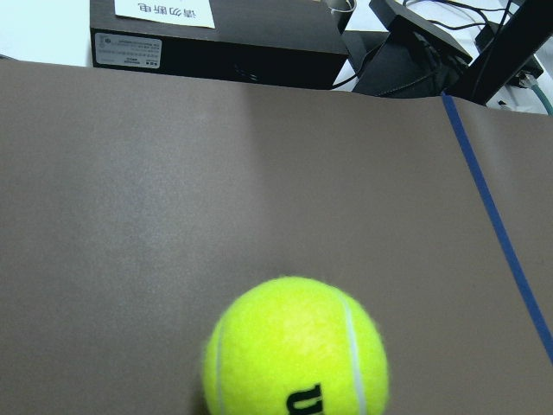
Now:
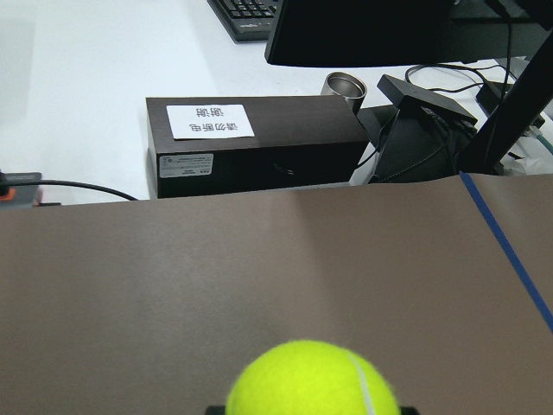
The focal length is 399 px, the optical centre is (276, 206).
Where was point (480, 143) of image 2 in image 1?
[471, 75]
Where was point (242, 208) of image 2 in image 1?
[178, 93]
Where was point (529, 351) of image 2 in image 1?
[485, 286]
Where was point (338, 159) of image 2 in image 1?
[310, 71]
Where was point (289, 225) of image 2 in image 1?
[232, 118]
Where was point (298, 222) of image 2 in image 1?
[244, 117]
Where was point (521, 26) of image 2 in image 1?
out of view
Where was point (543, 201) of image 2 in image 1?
[528, 138]
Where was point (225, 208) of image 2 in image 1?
[158, 89]
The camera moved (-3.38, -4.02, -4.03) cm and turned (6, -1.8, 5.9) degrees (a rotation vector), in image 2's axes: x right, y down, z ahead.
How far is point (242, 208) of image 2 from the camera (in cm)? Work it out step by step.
Match in image 1: (178, 93)
Lens distortion: small
With the camera's turn undone = (178, 93) rotated by (-6, 1.8, -5.9) degrees = (185, 147)
Shift in y = 147 - 208 = -61 px
Pixels from centre = 147 - 206 = -59 px
Depth = (focal length · move down - pixels from centre · move ahead) / shift = (399 · (-4.02) - (-59) · (-4.03)) / (-61) = (-1603.98 - 237.77) / (-61) = -1841.75 / (-61) = 30.2 cm
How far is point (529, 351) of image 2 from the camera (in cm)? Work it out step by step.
Match in image 1: (485, 286)
Lens distortion: small
With the camera's turn undone = (485, 286) rotated by (-6, 1.8, -5.9) degrees = (516, 309)
Shift in y = 309 - 351 = -42 px
Pixels from centre = 309 - 206 = 103 px
Depth = (focal length · move down - pixels from centre · move ahead) / shift = (399 · (-4.02) - 103 · (-4.03)) / (-42) = (-1603.98 - (-415.09)) / (-42) = -1188.89 / (-42) = 28.3 cm
